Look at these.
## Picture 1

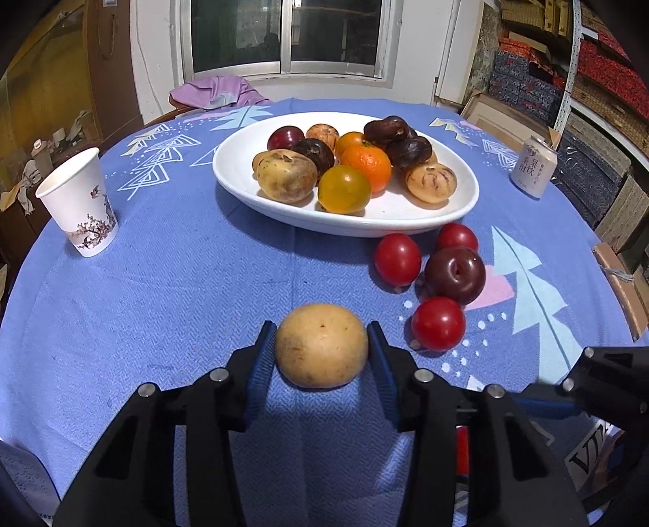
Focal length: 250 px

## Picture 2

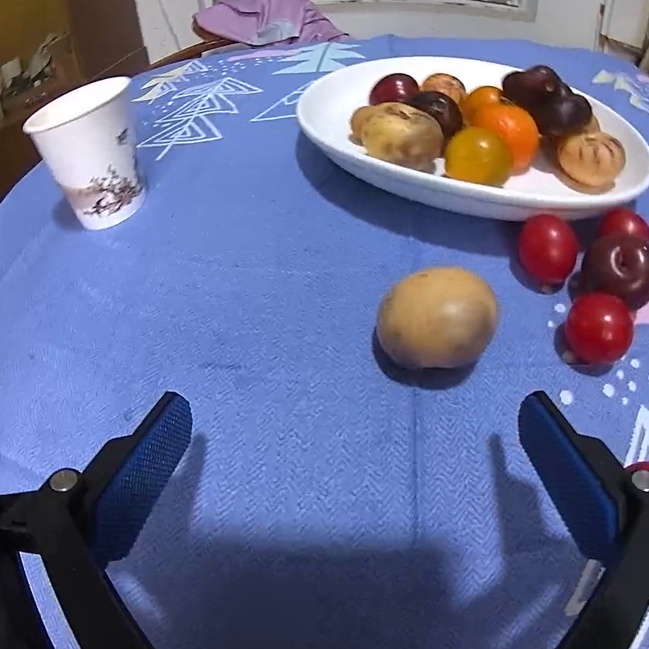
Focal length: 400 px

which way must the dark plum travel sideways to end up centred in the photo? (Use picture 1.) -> left
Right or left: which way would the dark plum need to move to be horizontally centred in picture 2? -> left
